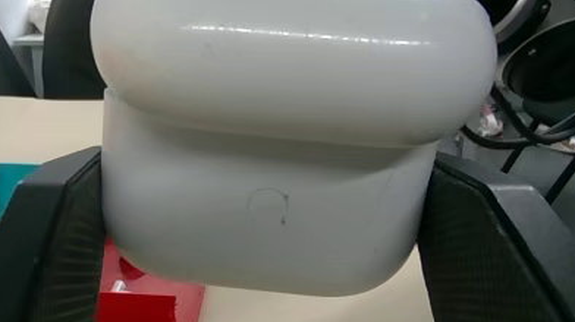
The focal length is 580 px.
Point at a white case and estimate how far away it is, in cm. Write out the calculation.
Position in the image: (280, 142)
Edges: (104, 110), (436, 147)
Size in pixels = sqrt((436 - 104)^2 + (147 - 110)^2) = 334 px
Real size: about 5.0 cm
Distance from the camera = focal length * real size / size in pixels = 580 * 5.0 / 334 = 8.7 cm
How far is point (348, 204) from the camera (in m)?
0.084
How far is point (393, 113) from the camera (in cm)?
7.5
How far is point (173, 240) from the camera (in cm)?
8.8
